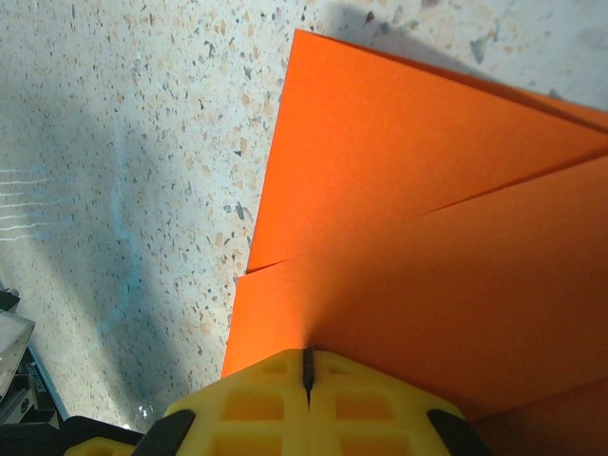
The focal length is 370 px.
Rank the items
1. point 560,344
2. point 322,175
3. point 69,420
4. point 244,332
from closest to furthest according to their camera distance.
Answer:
point 560,344, point 322,175, point 244,332, point 69,420

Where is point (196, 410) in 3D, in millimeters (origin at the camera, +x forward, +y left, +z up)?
(62, 18, -30)

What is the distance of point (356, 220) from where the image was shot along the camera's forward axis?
7.5cm

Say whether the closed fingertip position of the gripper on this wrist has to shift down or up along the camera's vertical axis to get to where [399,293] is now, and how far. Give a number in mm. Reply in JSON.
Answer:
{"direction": "up", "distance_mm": 23}

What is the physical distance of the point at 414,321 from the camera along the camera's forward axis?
0.070m

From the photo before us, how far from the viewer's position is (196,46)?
10.7 centimetres

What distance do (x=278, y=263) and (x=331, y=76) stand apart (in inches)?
1.78

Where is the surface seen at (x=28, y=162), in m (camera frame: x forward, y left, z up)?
(0.258, 0.194, 0.048)

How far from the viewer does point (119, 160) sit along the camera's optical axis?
0.156m

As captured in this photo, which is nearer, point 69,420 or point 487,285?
point 487,285

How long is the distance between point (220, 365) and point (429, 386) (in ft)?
0.257

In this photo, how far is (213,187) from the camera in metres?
0.112

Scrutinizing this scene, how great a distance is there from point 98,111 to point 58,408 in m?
0.310

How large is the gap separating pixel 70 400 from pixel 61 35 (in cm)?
26.5

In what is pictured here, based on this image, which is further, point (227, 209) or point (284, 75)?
point (227, 209)

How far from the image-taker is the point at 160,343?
15.8cm

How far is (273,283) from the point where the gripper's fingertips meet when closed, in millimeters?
24

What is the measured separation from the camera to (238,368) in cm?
11.4

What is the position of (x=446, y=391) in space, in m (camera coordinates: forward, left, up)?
(0.068, -0.026, -0.030)

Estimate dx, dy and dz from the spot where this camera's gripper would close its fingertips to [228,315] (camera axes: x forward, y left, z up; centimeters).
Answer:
(2.5, 2.6, 0.8)

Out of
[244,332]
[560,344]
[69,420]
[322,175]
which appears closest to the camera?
[560,344]

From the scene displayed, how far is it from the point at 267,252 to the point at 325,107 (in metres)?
0.039

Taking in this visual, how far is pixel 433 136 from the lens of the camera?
0.062 metres

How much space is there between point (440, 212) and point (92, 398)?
275mm

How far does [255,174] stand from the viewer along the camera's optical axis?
0.098m

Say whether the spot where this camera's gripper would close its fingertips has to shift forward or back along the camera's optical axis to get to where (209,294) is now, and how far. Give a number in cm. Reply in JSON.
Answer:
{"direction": "forward", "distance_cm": 3.1}
